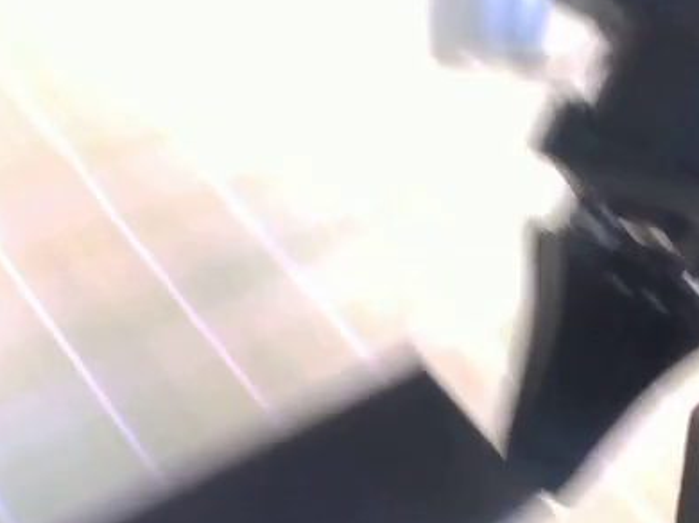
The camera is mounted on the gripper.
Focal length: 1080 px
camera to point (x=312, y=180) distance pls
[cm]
49.0 centimetres.
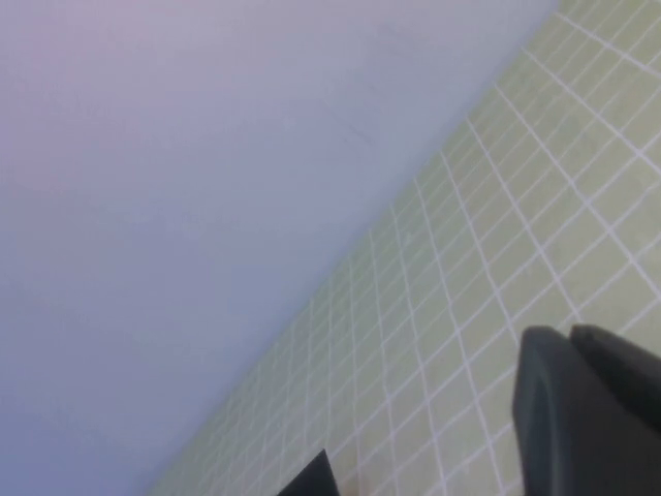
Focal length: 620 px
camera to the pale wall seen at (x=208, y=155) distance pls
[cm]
76.5 centimetres.
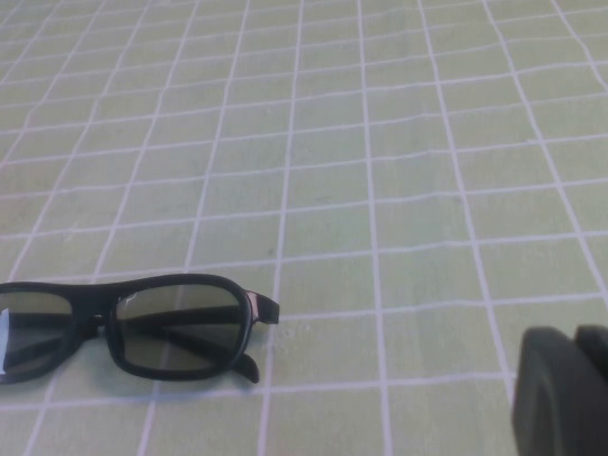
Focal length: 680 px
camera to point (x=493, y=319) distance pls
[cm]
30.2 centimetres.
